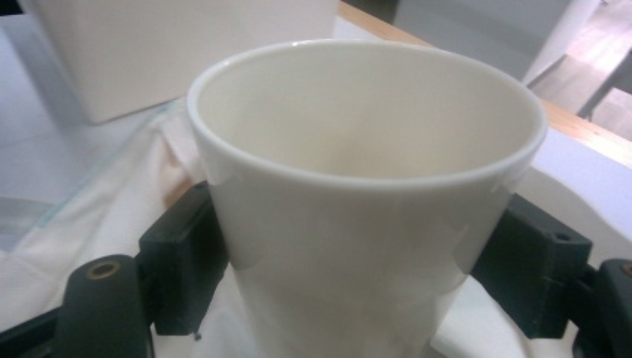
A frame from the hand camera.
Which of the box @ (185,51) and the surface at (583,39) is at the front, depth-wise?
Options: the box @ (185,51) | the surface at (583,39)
the box @ (185,51)

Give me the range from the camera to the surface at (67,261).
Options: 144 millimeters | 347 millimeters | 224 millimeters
144 millimeters

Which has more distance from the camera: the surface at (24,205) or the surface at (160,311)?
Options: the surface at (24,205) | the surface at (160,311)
the surface at (24,205)

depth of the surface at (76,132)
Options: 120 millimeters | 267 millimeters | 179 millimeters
267 millimeters

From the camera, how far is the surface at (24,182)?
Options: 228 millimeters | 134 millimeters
228 millimeters

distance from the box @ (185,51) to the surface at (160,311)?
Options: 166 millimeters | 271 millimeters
271 millimeters

